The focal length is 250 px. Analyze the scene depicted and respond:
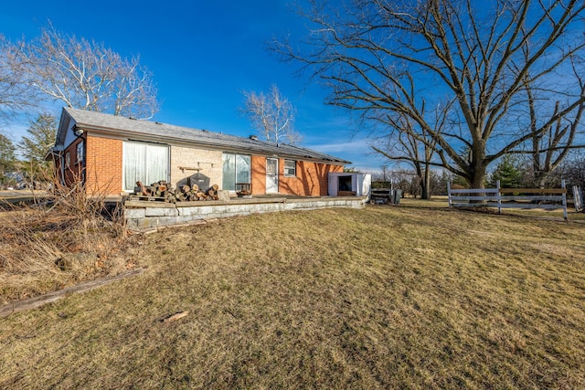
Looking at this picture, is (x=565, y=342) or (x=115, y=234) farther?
(x=115, y=234)

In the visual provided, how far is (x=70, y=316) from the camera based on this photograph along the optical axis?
2695 mm

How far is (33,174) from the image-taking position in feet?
13.2

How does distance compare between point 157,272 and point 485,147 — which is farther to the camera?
point 485,147

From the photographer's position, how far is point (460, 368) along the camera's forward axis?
6.48ft

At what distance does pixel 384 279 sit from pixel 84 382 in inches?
139

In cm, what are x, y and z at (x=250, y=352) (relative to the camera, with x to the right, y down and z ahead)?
(-36, 136, 217)

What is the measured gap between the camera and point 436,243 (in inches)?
231

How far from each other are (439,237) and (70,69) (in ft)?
91.9

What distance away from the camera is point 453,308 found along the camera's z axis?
9.68 feet

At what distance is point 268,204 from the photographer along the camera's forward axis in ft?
25.3

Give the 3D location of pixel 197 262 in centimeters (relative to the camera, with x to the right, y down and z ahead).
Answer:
(-158, 113, 416)

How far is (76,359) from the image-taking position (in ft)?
6.75

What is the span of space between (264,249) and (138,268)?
83.1 inches

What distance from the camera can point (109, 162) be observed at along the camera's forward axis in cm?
834

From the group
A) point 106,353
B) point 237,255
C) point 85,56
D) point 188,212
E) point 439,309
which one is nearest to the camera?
point 106,353

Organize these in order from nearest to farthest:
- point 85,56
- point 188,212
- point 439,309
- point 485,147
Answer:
1. point 439,309
2. point 188,212
3. point 485,147
4. point 85,56

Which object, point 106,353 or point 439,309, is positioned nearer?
point 106,353

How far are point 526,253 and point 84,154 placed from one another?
41.1 feet

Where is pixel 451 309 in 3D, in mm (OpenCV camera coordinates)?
(1857, 1338, 2924)

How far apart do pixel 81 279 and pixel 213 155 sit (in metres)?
7.95

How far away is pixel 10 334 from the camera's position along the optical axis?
2383 millimetres

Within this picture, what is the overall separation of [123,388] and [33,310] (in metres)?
1.95
